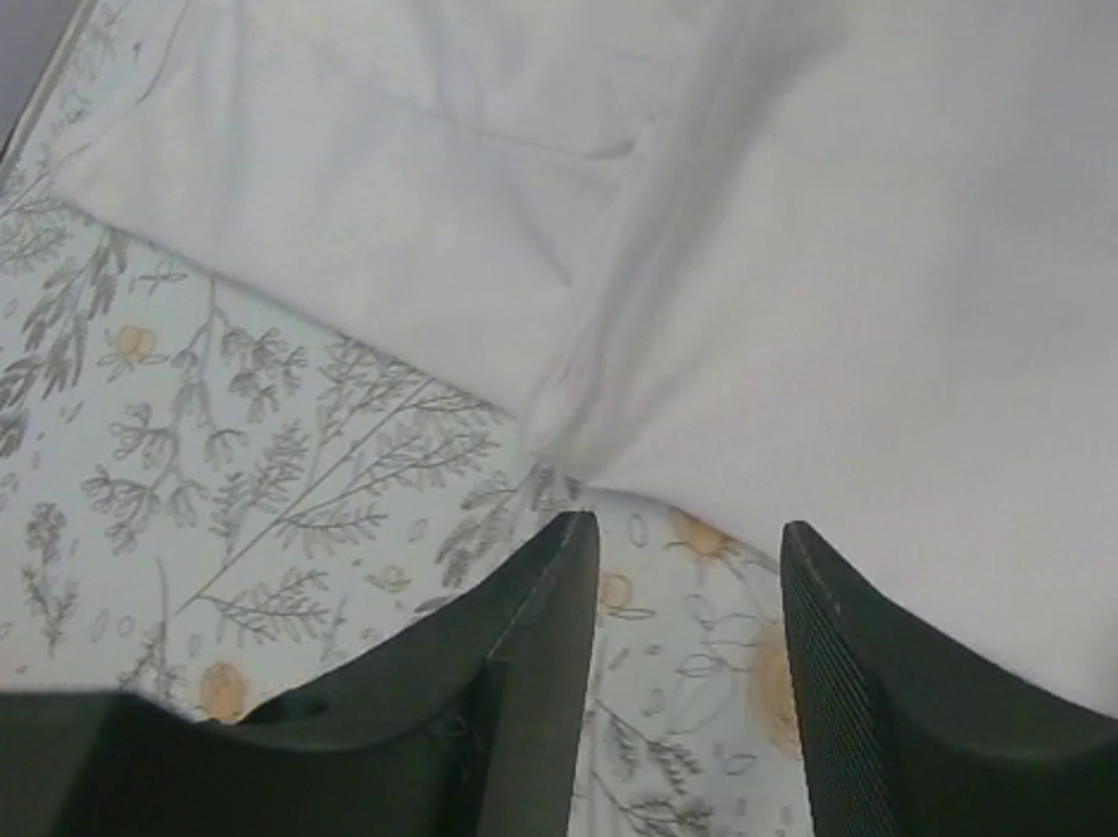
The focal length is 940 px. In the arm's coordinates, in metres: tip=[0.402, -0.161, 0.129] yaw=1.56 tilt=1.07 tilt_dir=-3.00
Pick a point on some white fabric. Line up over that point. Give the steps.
White fabric: pixel (738, 155)
Spot straight below the gripper: (794, 558)
Gap right in the image ~ -0.015 m
Gap up in the image ~ 0.121 m
Image right, in the arm's axes = (cos(yaw), sin(yaw)) = (cos(1.56), sin(1.56)) = (0.011, 1.000)
Image up, in the arm's axes = (-sin(yaw), cos(yaw)) = (-1.000, 0.011)
Move = gap right * image right + gap up * image up = -0.015 * (0.011, 1.000) + 0.121 * (-1.000, 0.011) = (-0.121, -0.014) m
Goal = tip + move = (0.402, -0.161) + (-0.121, -0.014) = (0.281, -0.175) m
Length of the move = sqrt((-0.121)**2 + (-0.014)**2) = 0.122 m
Lined up already (within 0.02 m)? 0.122 >= 0.02, so no
